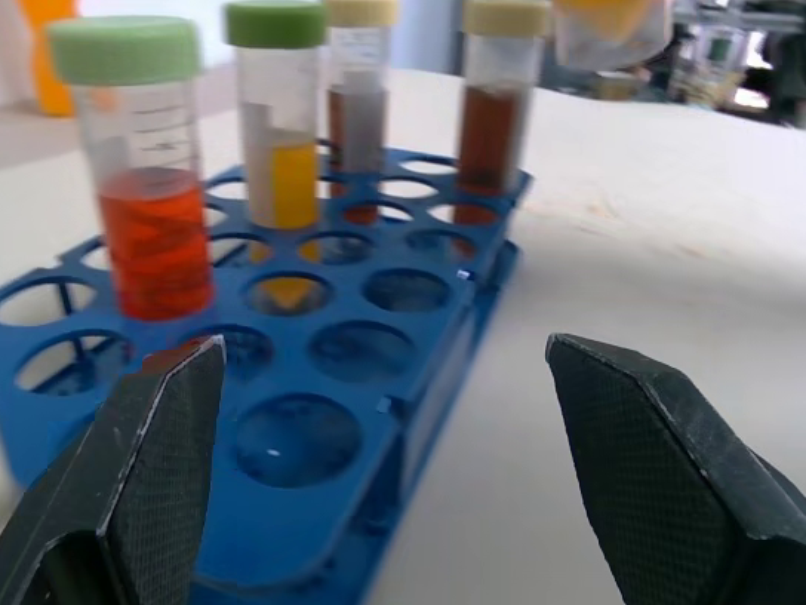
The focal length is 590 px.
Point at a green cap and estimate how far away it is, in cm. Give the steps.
Pixel: (113, 49)
Edges: (51, 51), (199, 51)
Size in pixels = 199 - 51 = 148 px
Actual size: about 3.2 cm
Depth = focal length * actual size / size in pixels = 590 * 3.2 / 148 = 12.8 cm
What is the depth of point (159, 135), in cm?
14.0
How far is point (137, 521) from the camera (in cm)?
6.2
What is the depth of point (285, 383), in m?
0.138
